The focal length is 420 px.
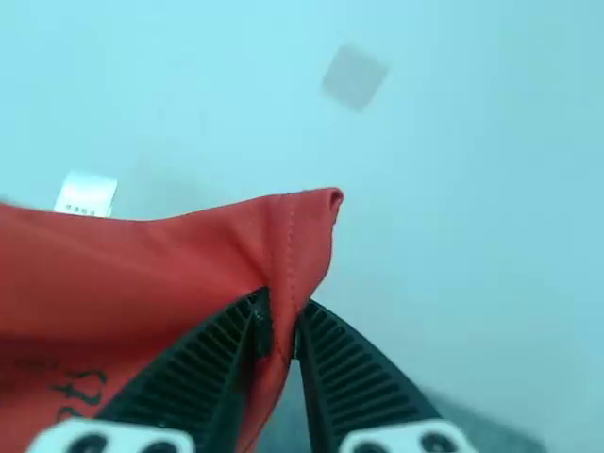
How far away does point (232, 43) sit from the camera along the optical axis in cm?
38.5

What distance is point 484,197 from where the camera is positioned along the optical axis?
0.403m

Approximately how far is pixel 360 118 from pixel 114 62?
0.727ft

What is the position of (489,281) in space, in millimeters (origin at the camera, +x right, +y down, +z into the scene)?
(166, 51, 399)

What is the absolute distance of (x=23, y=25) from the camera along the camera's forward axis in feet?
1.207

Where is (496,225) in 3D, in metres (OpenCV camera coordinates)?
(0.175, -0.002, 0.402)

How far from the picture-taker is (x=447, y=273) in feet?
1.295

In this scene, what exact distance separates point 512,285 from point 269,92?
288 mm

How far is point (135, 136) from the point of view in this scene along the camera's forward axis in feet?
1.204

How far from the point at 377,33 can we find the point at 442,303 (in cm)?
26.1

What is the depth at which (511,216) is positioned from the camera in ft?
1.326

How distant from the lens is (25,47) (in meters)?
0.365

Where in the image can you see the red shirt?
(142, 274)

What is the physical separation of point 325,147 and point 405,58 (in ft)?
0.389

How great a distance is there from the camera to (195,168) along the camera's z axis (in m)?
0.370
